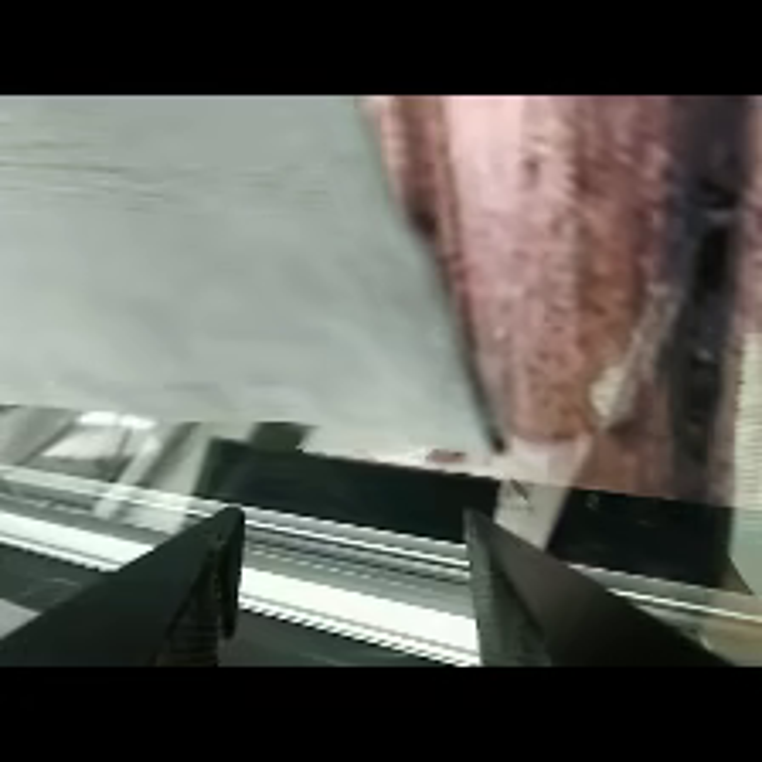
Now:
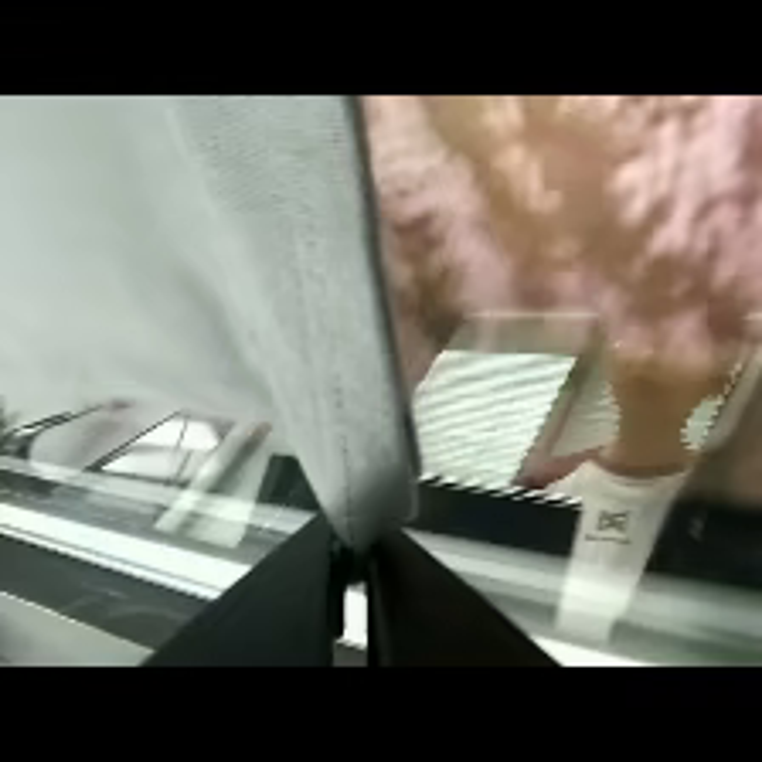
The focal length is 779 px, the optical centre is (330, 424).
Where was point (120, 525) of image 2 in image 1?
[62, 517]
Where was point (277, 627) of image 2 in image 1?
on the gripper
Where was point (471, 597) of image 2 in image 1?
on the gripper
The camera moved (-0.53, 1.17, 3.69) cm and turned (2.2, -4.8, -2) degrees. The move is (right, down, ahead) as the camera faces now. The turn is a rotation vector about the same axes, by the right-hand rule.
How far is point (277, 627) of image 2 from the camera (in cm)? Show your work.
In image 1: it moves with the camera, so can't triangulate
Estimated depth ≈ 10.6 cm
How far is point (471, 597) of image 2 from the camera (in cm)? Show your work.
In image 1: it moves with the camera, so can't triangulate
Estimated depth ≈ 12.1 cm
